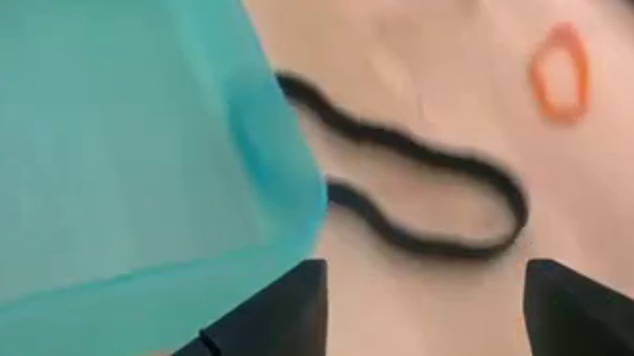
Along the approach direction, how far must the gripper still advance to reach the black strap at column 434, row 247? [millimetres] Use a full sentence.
Along where the gripper points, the separation between its tips and the black strap at column 434, row 247 is 145mm.
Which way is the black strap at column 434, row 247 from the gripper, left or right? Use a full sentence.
Aligning the TCP with the black strap at column 434, row 247 requires a shift to the right.
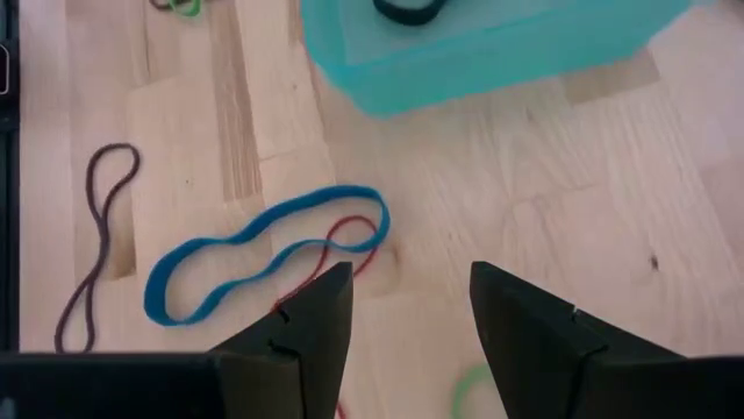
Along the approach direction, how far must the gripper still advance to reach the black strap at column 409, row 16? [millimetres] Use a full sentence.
Along where the gripper points, the separation between its tips and the black strap at column 409, row 16 is 159mm.
